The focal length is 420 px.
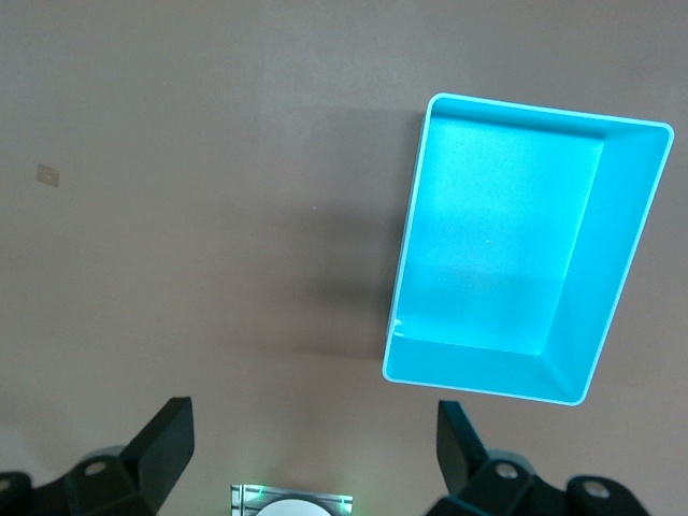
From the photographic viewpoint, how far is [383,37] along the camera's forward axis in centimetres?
47.8

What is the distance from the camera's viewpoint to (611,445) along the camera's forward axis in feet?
2.023

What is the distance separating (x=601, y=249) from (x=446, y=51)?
292mm

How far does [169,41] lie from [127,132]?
0.124 m

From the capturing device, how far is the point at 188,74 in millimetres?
499

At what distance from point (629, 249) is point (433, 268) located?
0.716 feet

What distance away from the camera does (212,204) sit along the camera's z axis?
543 mm

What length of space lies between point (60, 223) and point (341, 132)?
40.0cm

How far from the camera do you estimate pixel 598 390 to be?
0.592 m

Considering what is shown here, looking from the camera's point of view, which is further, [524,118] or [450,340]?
[450,340]

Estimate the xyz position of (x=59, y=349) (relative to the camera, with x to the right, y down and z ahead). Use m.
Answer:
(-0.430, 0.135, 0.617)

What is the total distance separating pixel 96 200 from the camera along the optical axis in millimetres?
549

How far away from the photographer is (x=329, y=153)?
1.697 feet

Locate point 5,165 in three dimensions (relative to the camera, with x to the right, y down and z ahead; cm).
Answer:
(-44.8, -12.5, 54.2)

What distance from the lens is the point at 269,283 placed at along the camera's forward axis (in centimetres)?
57.0

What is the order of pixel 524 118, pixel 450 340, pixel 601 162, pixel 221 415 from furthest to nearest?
pixel 221 415 > pixel 450 340 > pixel 601 162 > pixel 524 118

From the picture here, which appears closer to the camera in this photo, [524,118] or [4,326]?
[524,118]

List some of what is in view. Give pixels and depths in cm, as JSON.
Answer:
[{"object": "bin", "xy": [624, 259], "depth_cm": 43.8}]
